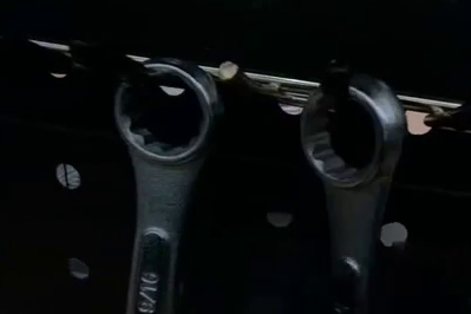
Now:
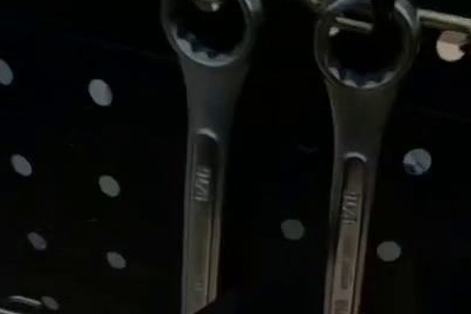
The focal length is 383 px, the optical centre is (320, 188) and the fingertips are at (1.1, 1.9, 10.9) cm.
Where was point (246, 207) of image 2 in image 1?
[207, 290]
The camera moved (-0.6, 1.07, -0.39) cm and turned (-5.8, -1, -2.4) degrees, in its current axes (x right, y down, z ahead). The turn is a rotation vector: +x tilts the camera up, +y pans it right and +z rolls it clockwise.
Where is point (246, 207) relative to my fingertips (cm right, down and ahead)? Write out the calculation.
Match in image 1: (207, 290)
Lens distortion: small
Without the rotation = (207, 290) rotated by (5.8, 1, 2.4) degrees = (213, 245)
Parallax in y = 245 - 207 = 38 px
Pixels from centre = 245 - 188 = 57 px
Depth = (focal length * move down - pixels from centre * move ahead) / parallax = (383 * 1.07 - 57 * (-0.39)) / 38 = (409.81 - (-22.23)) / 38 = 432.04 / 38 = 11.4 cm
Right of the camera = (x - centre x) * depth / focal length = (246 - 320) * 11.4 / 383 = -2.2 cm
Down from the camera = (y - centre y) * depth / focal length = (207 - 188) * 11.4 / 383 = 0.6 cm
Offset = (right, down, depth) - fingertips = (-2.2, 0.6, 11.4) - (1.1, 1.9, 10.9) = (-3.3, -1.3, 0.5) cm
Is that point where the fingertips would close? maybe
